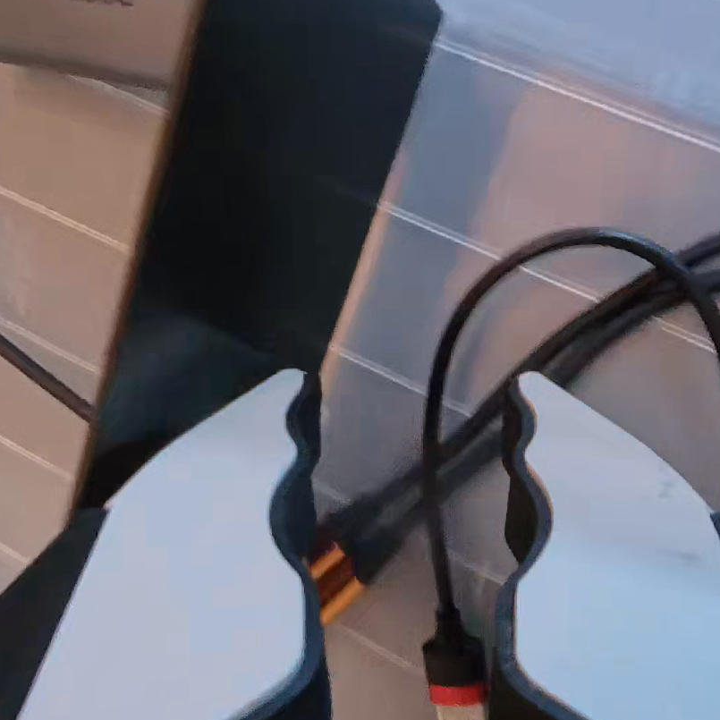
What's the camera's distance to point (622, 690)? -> 66 mm
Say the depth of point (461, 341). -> 161 mm
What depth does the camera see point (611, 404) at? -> 150 mm
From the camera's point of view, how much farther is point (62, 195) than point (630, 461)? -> 97 mm
